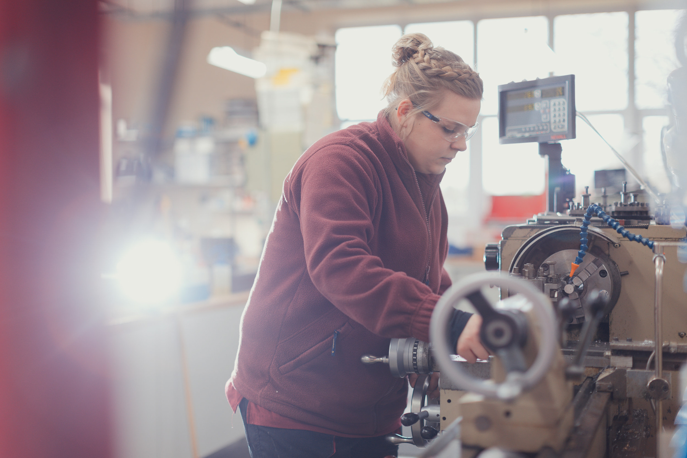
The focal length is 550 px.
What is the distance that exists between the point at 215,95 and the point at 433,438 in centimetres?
725

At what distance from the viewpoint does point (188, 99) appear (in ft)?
25.4

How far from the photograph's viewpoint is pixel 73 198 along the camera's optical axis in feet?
5.55

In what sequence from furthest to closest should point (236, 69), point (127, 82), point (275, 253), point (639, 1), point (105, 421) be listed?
point (127, 82) → point (639, 1) → point (236, 69) → point (105, 421) → point (275, 253)

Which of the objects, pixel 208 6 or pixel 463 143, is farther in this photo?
pixel 208 6

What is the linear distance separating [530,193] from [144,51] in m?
5.70

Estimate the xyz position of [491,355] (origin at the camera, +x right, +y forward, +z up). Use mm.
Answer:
(215, 800, -185)

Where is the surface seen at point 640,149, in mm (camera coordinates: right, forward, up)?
(3180, 5863, 848)

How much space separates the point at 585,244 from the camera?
1034 millimetres

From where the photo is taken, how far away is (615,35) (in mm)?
6203

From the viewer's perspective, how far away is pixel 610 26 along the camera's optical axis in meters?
6.23

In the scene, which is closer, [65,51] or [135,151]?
[65,51]

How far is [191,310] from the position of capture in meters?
2.92

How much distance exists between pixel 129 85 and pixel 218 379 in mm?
5739

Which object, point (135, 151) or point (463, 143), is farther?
point (135, 151)

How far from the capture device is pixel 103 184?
70.6 inches

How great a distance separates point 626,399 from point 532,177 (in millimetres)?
5653

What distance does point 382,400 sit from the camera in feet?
3.83

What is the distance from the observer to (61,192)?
65.4 inches

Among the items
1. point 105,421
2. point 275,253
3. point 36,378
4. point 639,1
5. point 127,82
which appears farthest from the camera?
point 127,82

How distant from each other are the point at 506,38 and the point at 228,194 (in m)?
3.83

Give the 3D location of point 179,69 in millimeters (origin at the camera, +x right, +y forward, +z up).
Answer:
(-2339, 7836, 2284)

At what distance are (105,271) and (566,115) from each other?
1.60 m
